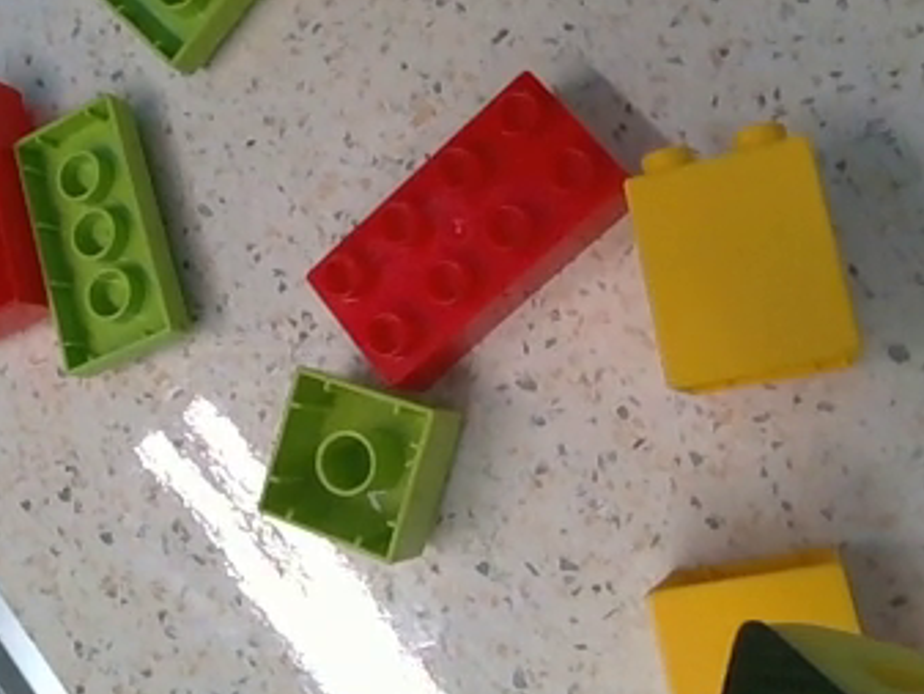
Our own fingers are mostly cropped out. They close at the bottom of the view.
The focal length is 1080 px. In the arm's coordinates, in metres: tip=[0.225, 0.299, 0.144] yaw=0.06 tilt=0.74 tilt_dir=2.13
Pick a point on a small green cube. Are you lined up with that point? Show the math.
Small green cube: at (360, 464)
Going straight down, the gripper lands at: (613, 560)
Offset right in the image ≈ -0.048 m
Offset up in the image ≈ 0.020 m
Image right, in the arm's axes = (cos(yaw), sin(yaw)) = (cos(0.06), sin(0.06)) = (0.998, 0.060)
Image up, in the arm's axes = (-sin(yaw), cos(yaw)) = (-0.060, 0.998)
Move = offset right * image right + offset up * image up = -0.048 * (0.998, 0.060) + 0.020 * (-0.060, 0.998) = (-0.049, 0.017) m
New position = tip + move = (0.225, 0.299) + (-0.049, 0.017) = (0.176, 0.316) m
Distance to move = sqrt((-0.049)^2 + 0.017^2) = 0.052 m
Lined up (within 0.02 m)? 0.052 >= 0.02, so no
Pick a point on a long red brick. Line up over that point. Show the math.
Long red brick: at (470, 229)
Going straight down, the gripper lands at: (613, 560)
Offset right in the image ≈ -0.021 m
Offset up in the image ≈ 0.066 m
Image right, in the arm's axes = (cos(yaw), sin(yaw)) = (cos(0.06), sin(0.06)) = (0.998, 0.060)
Image up, in the arm's axes = (-sin(yaw), cos(yaw)) = (-0.060, 0.998)
Move = offset right * image right + offset up * image up = -0.021 * (0.998, 0.060) + 0.066 * (-0.060, 0.998) = (-0.025, 0.065) m
New position = tip + move = (0.225, 0.299) + (-0.025, 0.065) = (0.200, 0.364) m
Distance to move = sqrt((-0.025)^2 + 0.065^2) = 0.070 m
Lined up before the move (within 0.02 m)? 0.070 >= 0.02, so no
